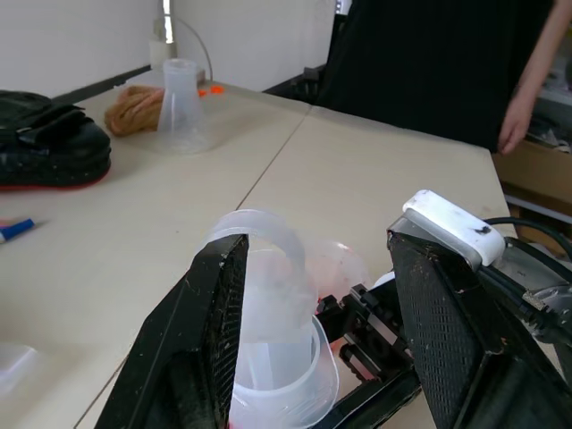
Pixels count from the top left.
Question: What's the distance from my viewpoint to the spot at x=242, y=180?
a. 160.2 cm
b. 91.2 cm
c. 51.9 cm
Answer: c

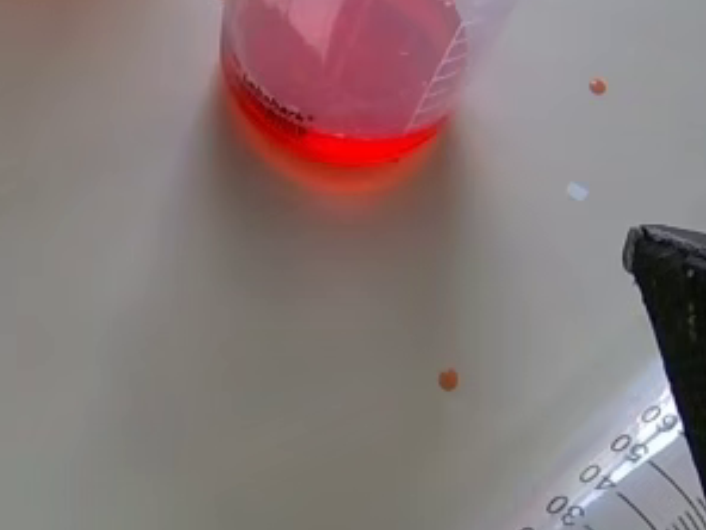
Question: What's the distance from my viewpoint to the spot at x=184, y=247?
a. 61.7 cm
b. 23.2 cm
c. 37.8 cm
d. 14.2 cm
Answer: b

